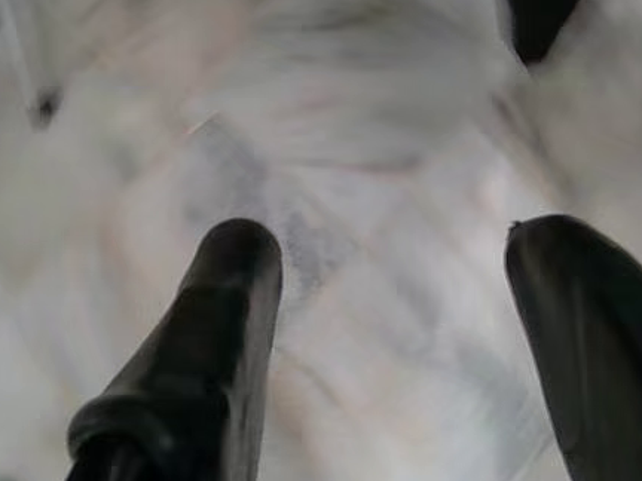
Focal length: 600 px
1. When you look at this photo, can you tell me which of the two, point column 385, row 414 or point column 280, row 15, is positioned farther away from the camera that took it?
Farther: point column 280, row 15
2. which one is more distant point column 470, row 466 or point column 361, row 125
Probably point column 361, row 125.
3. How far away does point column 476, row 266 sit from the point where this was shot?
The camera is 70.7 cm from point column 476, row 266.
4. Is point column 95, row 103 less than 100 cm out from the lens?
Yes.
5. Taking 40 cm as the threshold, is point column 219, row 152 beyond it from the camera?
Yes.
